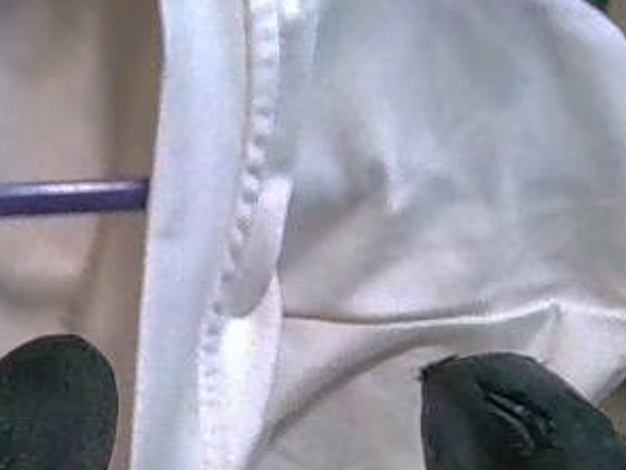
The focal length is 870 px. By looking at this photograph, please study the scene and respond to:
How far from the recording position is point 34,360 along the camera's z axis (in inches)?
3.48

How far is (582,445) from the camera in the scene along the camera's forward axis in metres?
0.075

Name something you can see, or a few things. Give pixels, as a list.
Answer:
- white cloth [206,229]

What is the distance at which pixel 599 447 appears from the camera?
74 millimetres

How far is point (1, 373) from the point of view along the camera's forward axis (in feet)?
0.272

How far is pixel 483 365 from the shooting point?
9.2 cm

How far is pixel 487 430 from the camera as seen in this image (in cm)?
8.4

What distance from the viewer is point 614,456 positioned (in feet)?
0.241
